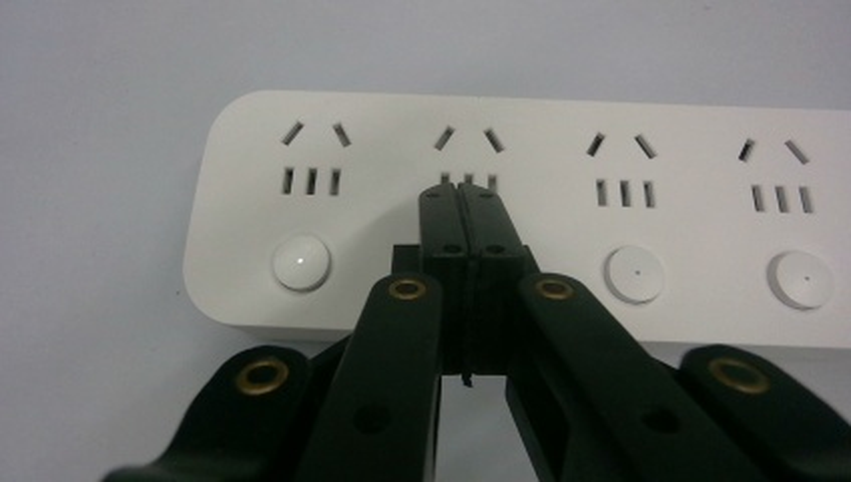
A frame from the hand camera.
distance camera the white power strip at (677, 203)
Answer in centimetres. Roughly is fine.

approx. 12 cm

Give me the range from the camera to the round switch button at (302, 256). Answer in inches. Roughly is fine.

approx. 4 in

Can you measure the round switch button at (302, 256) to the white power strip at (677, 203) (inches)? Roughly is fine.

approx. 4 in

